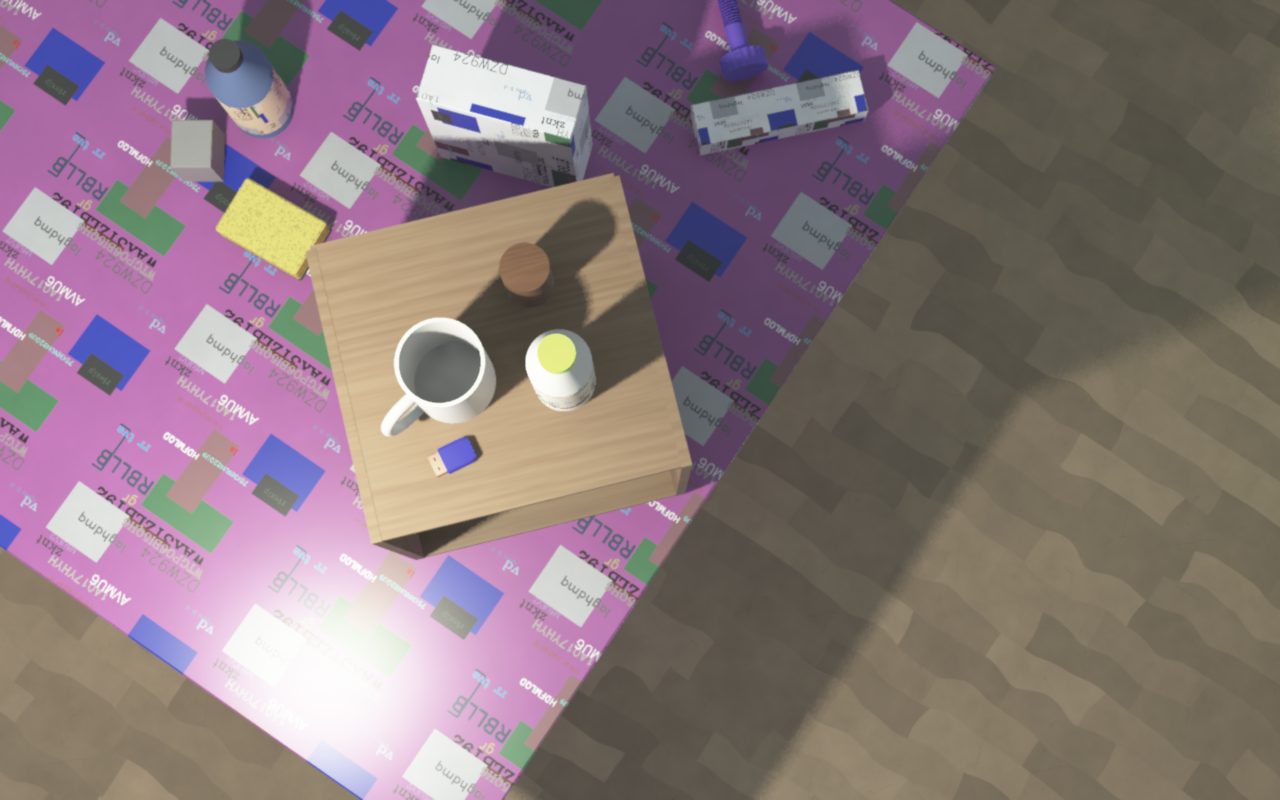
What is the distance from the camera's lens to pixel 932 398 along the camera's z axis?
256.5cm

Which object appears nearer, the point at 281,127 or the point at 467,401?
the point at 467,401

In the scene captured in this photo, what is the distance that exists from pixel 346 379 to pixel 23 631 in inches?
48.27

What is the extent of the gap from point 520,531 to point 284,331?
0.322 metres

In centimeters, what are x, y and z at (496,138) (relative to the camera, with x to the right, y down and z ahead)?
(-13.9, -25.4, 172.1)

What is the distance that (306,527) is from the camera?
5.928ft

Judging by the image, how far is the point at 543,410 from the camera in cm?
152.4

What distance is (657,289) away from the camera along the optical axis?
183.9 centimetres

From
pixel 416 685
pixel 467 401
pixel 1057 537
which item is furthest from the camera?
pixel 1057 537

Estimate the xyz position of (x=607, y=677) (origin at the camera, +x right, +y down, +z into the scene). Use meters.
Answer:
(-0.046, 0.393, 2.513)

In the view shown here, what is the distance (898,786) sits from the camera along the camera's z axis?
8.172 ft

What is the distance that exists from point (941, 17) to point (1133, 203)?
395 mm

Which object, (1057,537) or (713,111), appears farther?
(1057,537)

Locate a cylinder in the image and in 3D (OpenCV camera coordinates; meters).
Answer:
[526, 274], at (-0.094, -0.104, 1.471)

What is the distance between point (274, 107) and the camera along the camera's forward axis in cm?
179.8

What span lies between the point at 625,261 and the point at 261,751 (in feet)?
4.110

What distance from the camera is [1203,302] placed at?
2.583 m

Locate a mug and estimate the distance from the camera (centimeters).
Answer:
(440, 375), 152.4 centimeters

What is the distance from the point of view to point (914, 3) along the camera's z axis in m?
2.646
